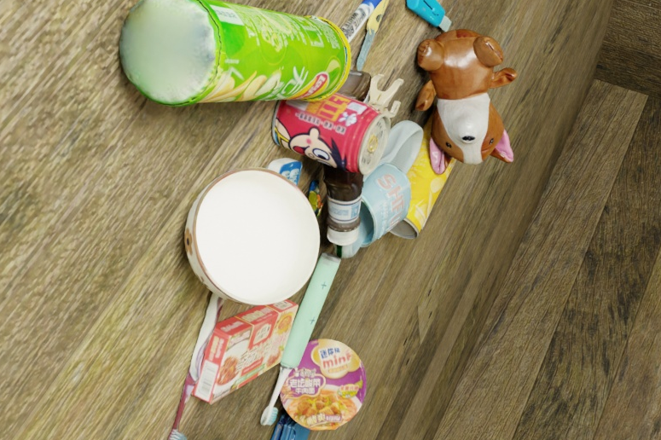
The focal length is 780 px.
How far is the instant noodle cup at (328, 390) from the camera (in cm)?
102.1
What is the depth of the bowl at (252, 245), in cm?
65.4
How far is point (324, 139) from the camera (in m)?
0.696
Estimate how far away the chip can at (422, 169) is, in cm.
115.8
